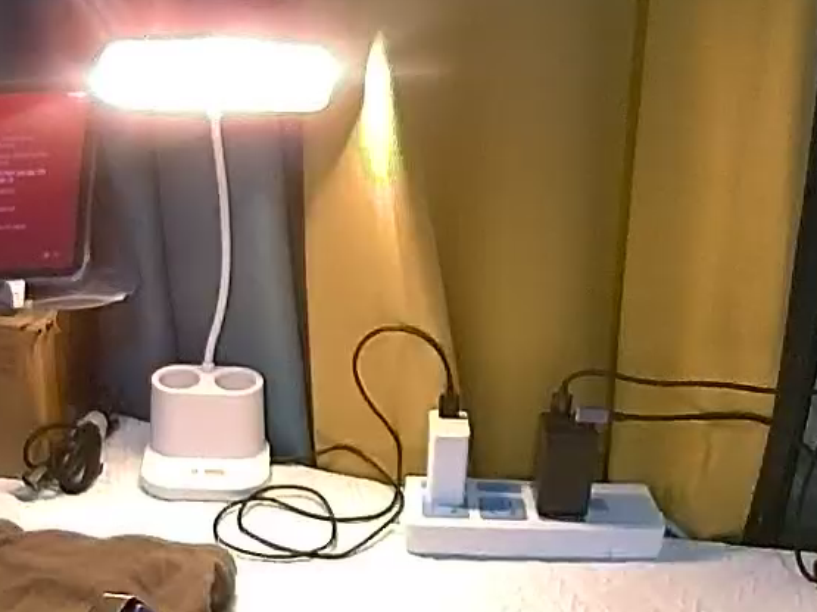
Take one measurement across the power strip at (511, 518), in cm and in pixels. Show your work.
Real span ≈ 18.8 cm
Endpoints: (404, 515), (664, 524)
Span in pixels = sqrt((664 - 404)^2 + (524 - 515)^2) = 260 px
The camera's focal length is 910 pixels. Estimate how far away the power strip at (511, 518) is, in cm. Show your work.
Depth = focal length * real span / span in pixels = 910 * 18.8 / 260 = 65.8 cm
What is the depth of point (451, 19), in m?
0.55
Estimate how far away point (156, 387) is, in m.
0.67
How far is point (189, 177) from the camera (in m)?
0.64
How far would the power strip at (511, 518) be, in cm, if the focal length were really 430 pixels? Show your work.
Depth = focal length * real span / span in pixels = 430 * 18.8 / 260 = 31.1 cm
